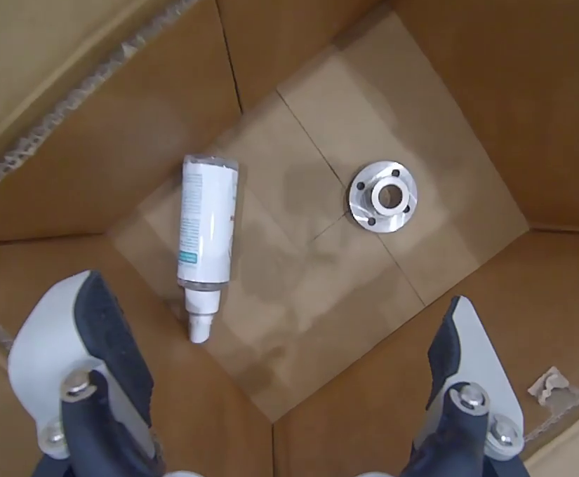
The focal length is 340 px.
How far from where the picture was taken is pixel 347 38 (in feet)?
0.91

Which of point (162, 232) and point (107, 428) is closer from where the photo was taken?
point (107, 428)

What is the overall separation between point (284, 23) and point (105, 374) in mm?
199

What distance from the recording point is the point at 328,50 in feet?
0.91

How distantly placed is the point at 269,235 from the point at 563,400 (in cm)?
21.2

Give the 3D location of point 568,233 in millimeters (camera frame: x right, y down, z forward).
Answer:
(206, -5, 246)

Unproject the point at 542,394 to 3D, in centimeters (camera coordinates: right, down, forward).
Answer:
(12.1, 7.3, 14.9)

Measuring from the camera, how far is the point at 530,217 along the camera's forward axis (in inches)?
11.02

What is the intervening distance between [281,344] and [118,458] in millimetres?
228

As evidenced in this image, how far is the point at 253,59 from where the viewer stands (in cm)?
20.8

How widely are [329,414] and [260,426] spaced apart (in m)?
0.06

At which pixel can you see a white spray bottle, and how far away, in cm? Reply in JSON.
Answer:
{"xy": [205, 229], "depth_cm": 23.7}

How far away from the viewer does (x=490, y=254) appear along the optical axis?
28.9 centimetres

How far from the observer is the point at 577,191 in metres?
0.22

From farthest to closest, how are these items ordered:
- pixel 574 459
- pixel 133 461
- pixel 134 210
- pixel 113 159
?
1. pixel 134 210
2. pixel 113 159
3. pixel 574 459
4. pixel 133 461

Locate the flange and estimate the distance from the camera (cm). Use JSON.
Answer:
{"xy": [384, 197], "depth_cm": 28.1}

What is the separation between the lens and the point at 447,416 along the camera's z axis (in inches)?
2.98

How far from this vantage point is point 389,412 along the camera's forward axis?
0.679ft

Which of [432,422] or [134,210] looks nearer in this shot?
[432,422]
